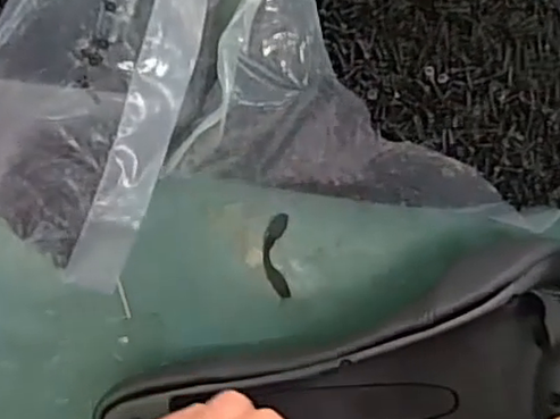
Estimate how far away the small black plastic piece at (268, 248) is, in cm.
39.7
